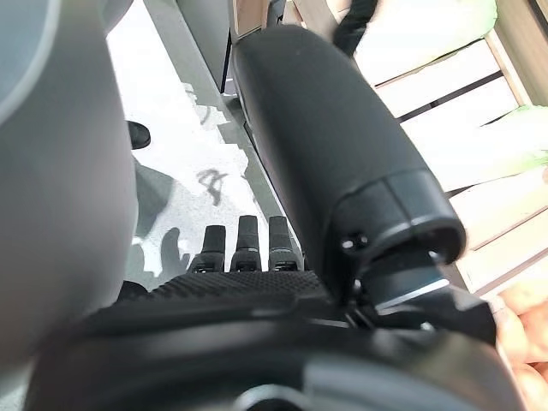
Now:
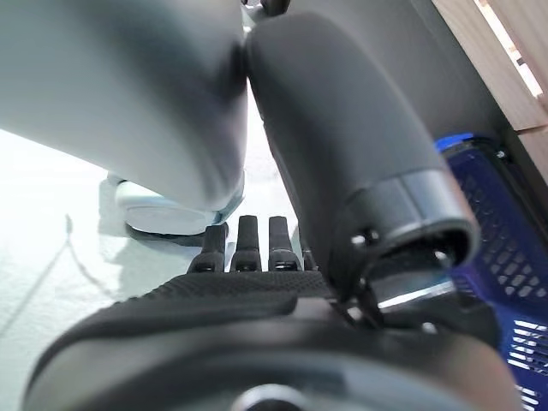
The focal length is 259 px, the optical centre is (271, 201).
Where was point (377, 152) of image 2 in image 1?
moved
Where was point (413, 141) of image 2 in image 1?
moved
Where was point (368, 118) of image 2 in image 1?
moved
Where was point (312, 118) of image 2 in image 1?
moved
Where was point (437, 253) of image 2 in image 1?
on the gripper
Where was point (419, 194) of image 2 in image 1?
moved
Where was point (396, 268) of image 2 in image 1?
on the gripper
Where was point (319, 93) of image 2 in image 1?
moved
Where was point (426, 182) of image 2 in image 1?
moved
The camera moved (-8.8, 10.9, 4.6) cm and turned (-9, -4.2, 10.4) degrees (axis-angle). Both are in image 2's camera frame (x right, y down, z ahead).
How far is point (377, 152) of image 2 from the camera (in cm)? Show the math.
Match in image 1: it moved, so can't triangulate
Depth by eye ≈ 5.5 cm
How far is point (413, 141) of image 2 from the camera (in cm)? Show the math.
Match in image 1: it moved, so can't triangulate
Depth by eye ≈ 5.6 cm
